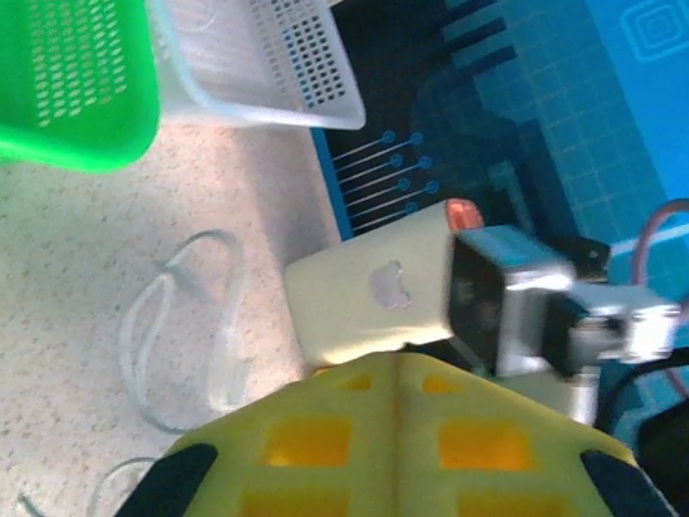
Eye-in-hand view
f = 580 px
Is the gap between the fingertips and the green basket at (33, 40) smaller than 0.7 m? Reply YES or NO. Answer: YES
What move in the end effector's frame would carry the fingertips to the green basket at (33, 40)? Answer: 0.263 m to the left, 0.030 m down, 0.339 m forward
